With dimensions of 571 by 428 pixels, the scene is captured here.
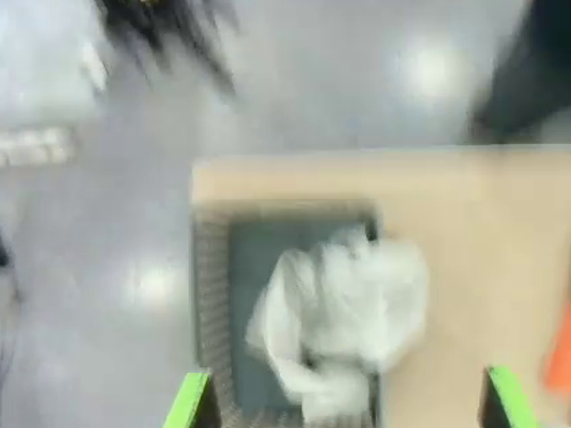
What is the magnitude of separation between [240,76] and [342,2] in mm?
438

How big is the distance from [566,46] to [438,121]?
819mm

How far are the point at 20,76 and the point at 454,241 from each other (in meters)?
1.89

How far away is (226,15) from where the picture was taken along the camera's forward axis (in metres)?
1.66

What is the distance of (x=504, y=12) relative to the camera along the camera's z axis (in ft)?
4.82

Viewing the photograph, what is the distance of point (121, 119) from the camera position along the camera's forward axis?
1698 millimetres

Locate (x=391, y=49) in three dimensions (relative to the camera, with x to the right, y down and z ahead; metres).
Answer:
(0.341, -0.550, 1.530)

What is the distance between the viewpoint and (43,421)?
1712mm

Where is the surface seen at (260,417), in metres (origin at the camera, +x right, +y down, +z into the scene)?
(-0.038, 0.276, 0.624)

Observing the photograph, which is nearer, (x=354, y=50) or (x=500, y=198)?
(x=500, y=198)

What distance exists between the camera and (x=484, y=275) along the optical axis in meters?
0.61

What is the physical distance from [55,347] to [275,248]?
1.45 metres

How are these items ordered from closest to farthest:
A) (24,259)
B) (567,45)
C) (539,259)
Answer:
(539,259), (567,45), (24,259)

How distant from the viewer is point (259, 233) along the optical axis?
2.180ft

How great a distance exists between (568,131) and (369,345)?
4.217 feet

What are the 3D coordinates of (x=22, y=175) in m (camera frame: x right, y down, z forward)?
(-1.068, -0.157, 1.773)

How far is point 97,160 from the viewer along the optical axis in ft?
5.59

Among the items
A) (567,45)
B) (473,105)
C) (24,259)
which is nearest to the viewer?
(567,45)

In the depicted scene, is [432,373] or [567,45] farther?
[567,45]

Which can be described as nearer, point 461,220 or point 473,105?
point 461,220

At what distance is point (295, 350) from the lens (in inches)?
22.33

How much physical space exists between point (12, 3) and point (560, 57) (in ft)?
7.13

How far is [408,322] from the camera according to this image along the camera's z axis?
520 mm
